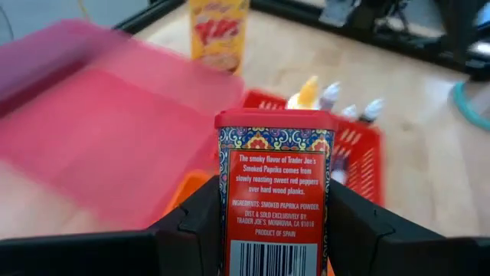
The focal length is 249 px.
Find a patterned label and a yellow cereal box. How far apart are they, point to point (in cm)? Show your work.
Patterned label: at (276, 191), depth ≈ 8.4 cm
Yellow cereal box: at (218, 31), depth ≈ 32.0 cm
Difference across the image ≈ 16.5 cm
Depth difference = 32.0 - 8.4 = 23.6 cm
Straight-line distance = √(difference across the image² + depth difference²) = √(16.5² + 23.6²) = 28.8 cm
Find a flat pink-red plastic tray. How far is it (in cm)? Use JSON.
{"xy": [99, 130], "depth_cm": 28.5}
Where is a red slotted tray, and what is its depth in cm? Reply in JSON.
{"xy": [360, 153], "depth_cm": 27.3}
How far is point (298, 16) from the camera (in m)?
0.513
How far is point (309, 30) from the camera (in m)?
0.508
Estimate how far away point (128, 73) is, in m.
0.336
